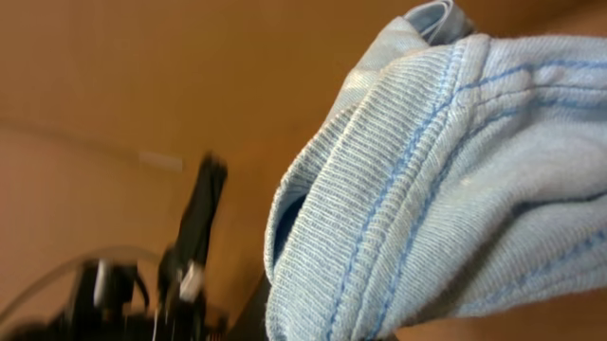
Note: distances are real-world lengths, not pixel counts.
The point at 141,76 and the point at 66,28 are 0.11 m apart.
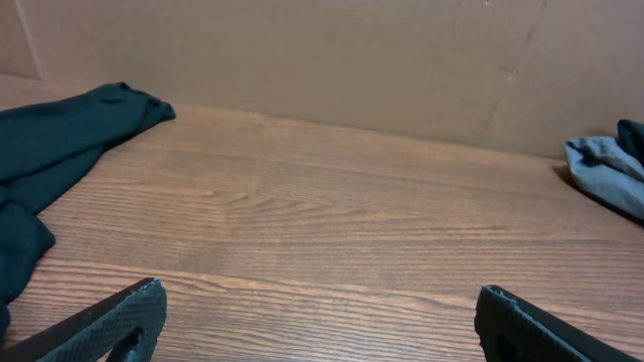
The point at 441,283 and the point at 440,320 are 0.05 m apart.
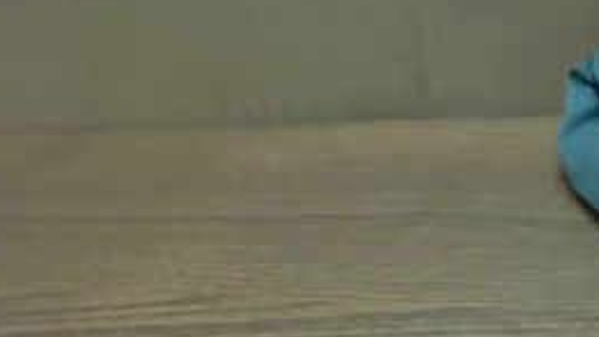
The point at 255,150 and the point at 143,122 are 0.15 m apart.
